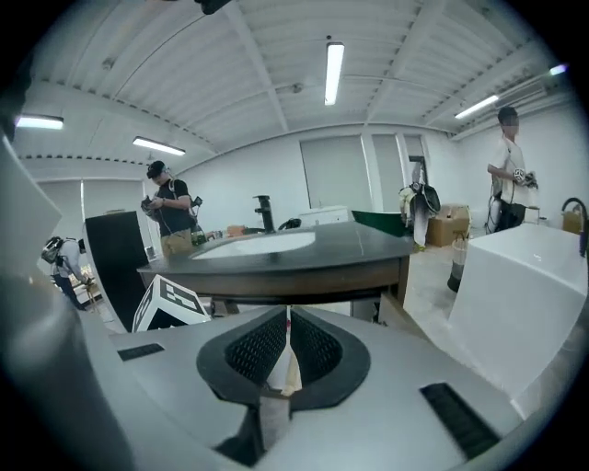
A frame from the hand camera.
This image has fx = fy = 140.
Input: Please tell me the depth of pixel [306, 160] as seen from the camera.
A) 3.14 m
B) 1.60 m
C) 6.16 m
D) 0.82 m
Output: A) 3.14 m
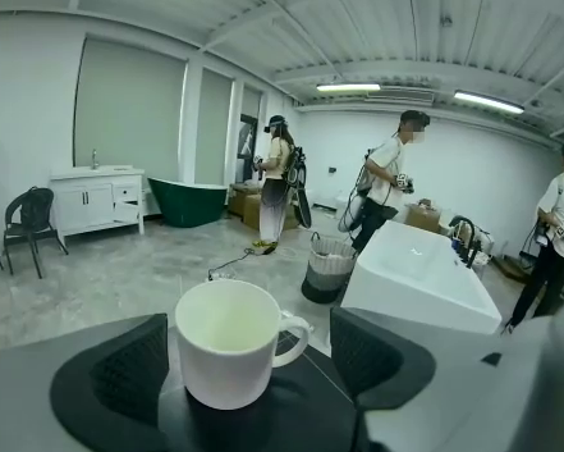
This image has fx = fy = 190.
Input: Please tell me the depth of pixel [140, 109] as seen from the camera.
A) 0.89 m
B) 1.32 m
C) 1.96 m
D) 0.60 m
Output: C) 1.96 m
